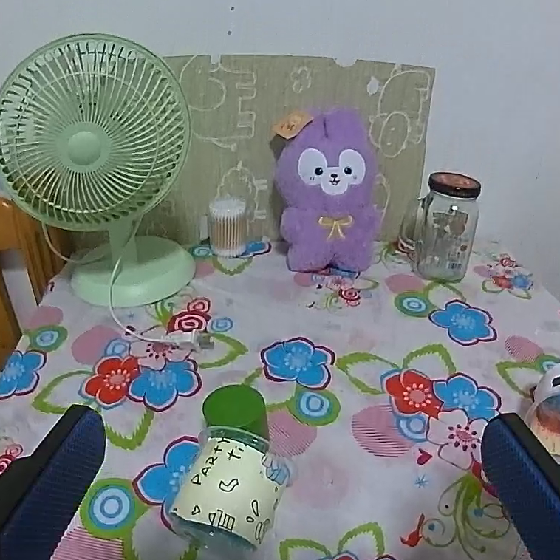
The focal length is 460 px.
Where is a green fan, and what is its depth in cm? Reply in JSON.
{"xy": [91, 128], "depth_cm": 38.9}
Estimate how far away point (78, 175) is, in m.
0.41
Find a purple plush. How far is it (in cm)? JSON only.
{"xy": [324, 175], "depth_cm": 58.4}
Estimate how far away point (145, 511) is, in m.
0.30
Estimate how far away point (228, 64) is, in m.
0.57
